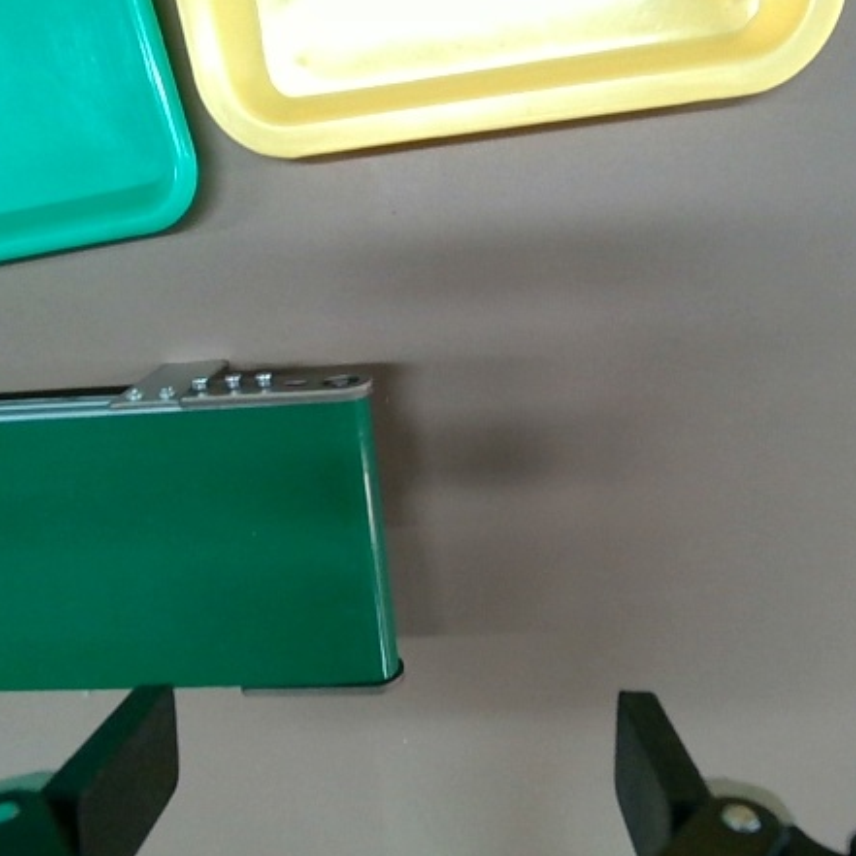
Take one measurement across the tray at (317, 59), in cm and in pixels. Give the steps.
Actual span ≈ 25.3 cm
Opposite edges: (193, 62), (808, 62)
Span in pixels = 808 − 193 = 615 px
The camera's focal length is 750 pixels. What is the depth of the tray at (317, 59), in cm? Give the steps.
Depth = focal length × actual span / span in pixels = 750 × 25.3 / 615 = 30.9 cm
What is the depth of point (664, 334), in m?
0.374
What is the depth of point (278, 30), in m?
0.330
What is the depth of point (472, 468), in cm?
40.6
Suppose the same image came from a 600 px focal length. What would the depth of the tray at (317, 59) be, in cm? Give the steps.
Depth = focal length × actual span / span in pixels = 600 × 25.3 / 615 = 24.7 cm
